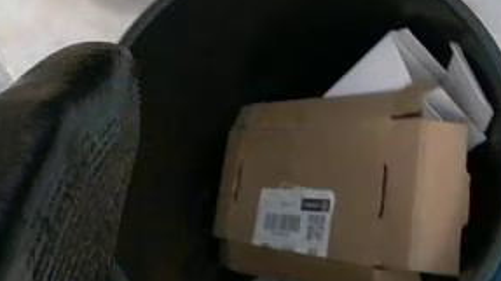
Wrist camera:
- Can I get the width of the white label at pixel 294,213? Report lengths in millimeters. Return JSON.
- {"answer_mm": 50}
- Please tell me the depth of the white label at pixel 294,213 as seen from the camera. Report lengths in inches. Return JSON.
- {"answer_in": 22.7}
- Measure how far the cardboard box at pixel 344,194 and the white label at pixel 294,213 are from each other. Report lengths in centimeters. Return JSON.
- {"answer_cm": 6.3}
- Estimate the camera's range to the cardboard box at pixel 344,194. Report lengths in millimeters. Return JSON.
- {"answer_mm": 533}
